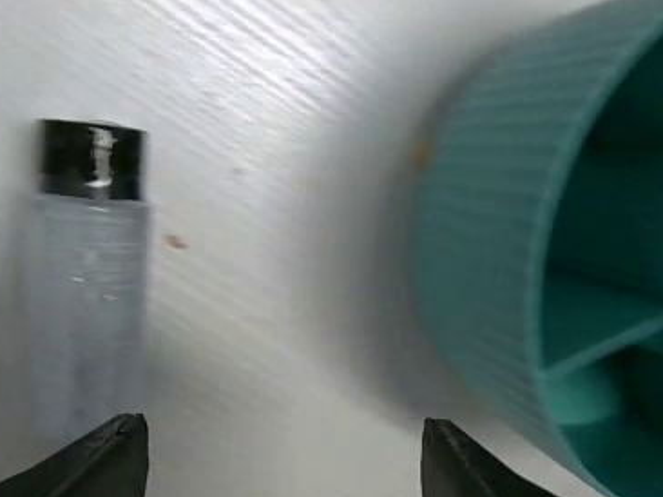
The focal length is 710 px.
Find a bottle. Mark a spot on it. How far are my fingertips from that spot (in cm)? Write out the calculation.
Where the fingertips would meet: pixel (281, 431), depth ≈ 14.9 cm
Bottle: pixel (89, 222), depth ≈ 19.2 cm
Forward = object depth − fingertip depth = 19.2 − 14.9 = 4.3 cm
Right of the fingertips ≈ -5.3 cm
Down from the fingertips ≈ -5.2 cm
Straight-line distance = √(forward² + right² + down²) = √(4.3² + (-5.3)² + (-5.2)²) = 8.6 cm
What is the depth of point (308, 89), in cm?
23.0
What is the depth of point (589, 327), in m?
0.18
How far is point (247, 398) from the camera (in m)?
0.25
